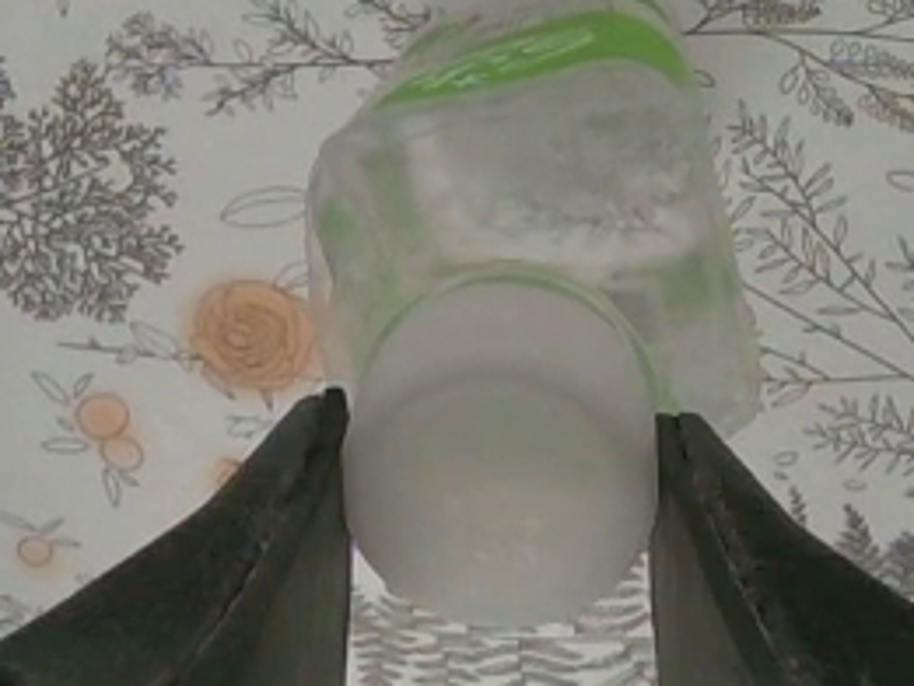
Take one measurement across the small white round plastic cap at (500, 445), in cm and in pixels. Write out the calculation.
True size ~ 3.5 cm
Edges: (500, 281), (500, 624)
Size in the image = 624 - 281 = 343 px
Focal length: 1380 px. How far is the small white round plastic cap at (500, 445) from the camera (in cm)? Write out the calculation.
Distance from the camera = focal length * true size / size in the image = 1380 * 3.5 / 343 = 14.1 cm
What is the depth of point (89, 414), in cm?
31.8
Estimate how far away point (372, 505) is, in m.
0.13
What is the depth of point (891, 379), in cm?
29.9
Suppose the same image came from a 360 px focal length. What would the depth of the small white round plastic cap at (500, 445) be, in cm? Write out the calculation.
Distance from the camera = focal length * true size / size in the image = 360 * 3.5 / 343 = 3.7 cm
